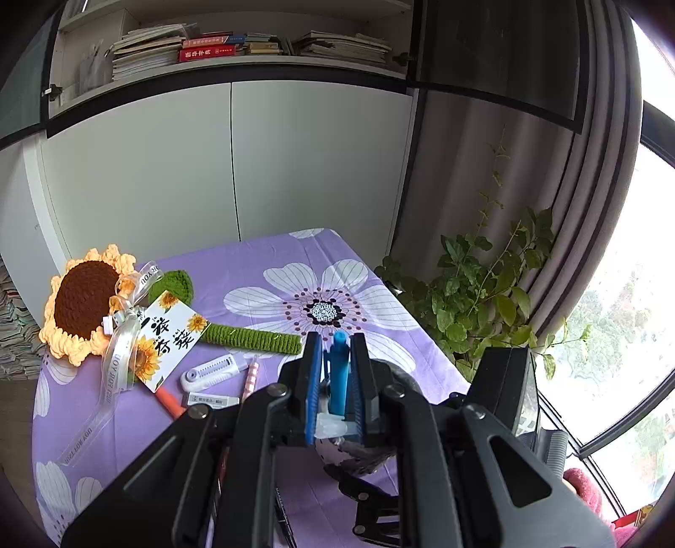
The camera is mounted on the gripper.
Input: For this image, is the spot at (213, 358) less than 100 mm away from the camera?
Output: no
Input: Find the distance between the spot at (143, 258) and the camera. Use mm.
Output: about 544 mm
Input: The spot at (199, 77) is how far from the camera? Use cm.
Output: about 38.1 cm
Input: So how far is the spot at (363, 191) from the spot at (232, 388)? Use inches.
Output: about 26.6 in
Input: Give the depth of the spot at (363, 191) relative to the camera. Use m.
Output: about 0.766 m
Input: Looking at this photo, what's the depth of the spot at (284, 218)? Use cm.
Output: about 70.0 cm
